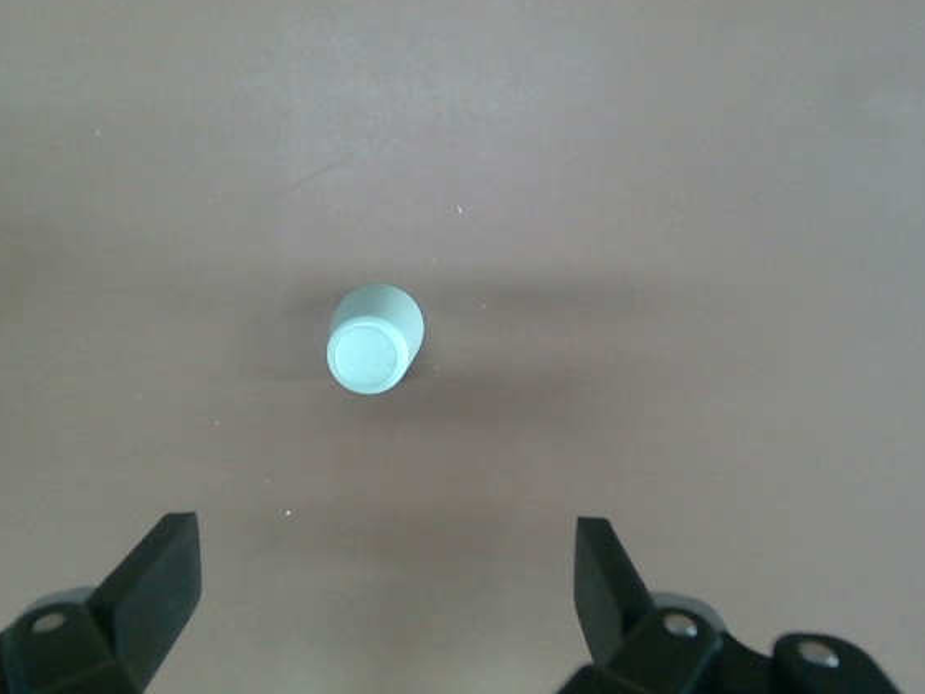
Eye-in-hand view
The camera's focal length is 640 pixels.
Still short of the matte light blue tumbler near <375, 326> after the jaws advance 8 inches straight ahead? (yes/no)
yes

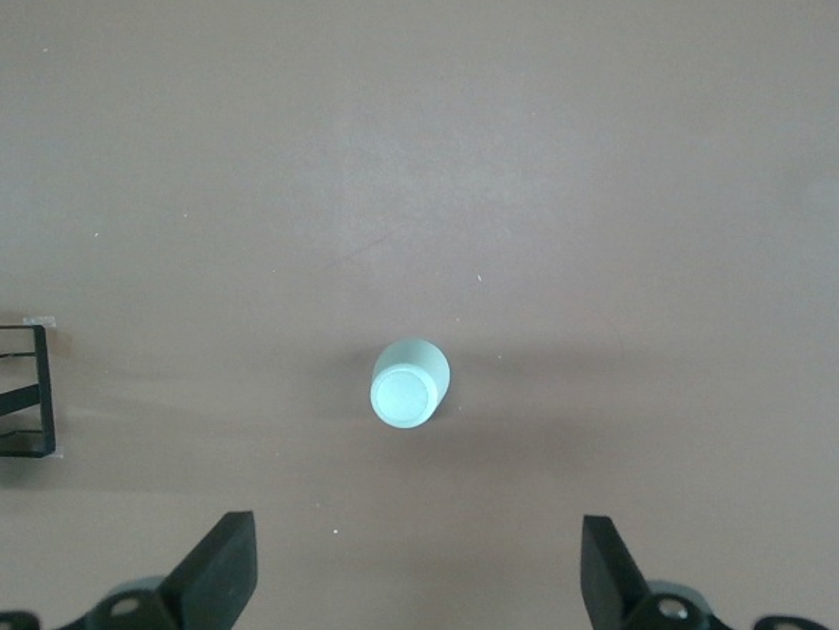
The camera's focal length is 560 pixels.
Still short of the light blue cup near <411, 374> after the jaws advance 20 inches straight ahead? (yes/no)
no

